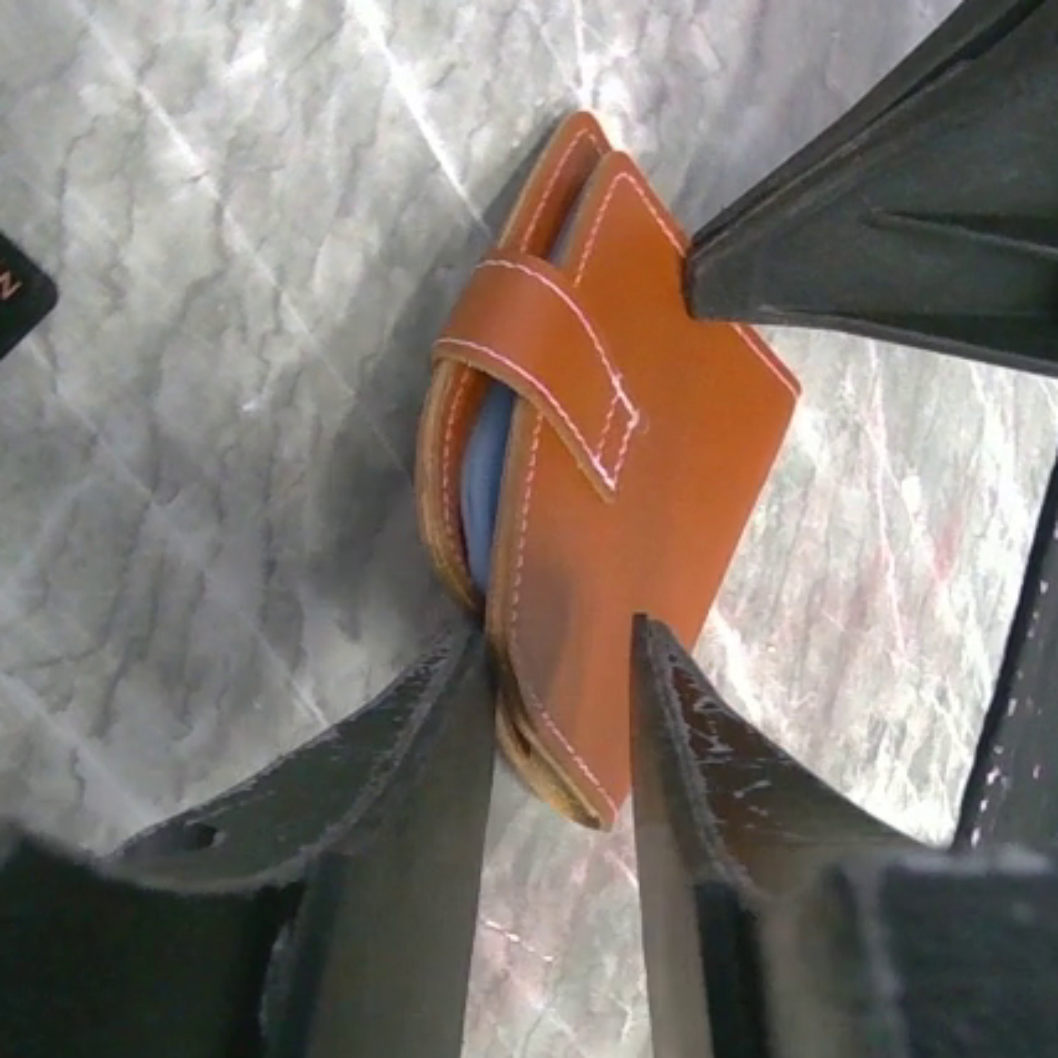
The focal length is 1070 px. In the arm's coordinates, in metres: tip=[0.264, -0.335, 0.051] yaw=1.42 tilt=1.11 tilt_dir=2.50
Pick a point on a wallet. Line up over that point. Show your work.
Wallet: at (605, 417)
Where the gripper would land: (406, 619)
Error right in the image ≈ 0.025 m
Error up in the image ≈ 0.034 m
Image right, in the arm's axes = (cos(yaw), sin(yaw)) = (cos(1.42), sin(1.42)) = (0.150, 0.989)
Image up, in the arm's axes = (-sin(yaw), cos(yaw)) = (-0.989, 0.150)
Move = error right · image right + error up · image up = 0.025 · (0.150, 0.989) + 0.034 · (-0.989, 0.150) = (-0.030, 0.030) m
Target = tip + move = (0.264, -0.335) + (-0.030, 0.030) = (0.234, -0.305) m
Length of the move = √((-0.030)² + 0.030²) = 0.042 m
Lined up already (within 0.02 m)? 0.042 ≥ 0.02, so no
